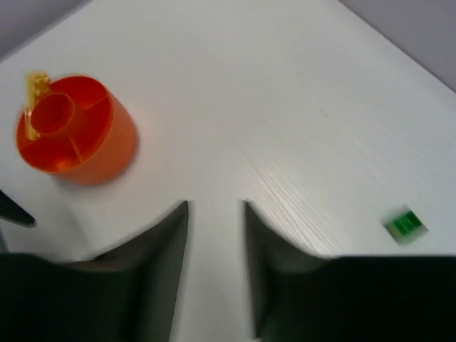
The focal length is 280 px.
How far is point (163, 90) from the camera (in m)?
0.48
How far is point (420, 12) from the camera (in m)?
0.39
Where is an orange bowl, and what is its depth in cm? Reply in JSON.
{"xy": [107, 142], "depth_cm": 37.6}
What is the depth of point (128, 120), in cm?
41.6
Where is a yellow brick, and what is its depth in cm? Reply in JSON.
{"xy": [33, 96], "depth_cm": 37.9}
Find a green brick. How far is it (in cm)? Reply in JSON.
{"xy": [405, 223], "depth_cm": 36.8}
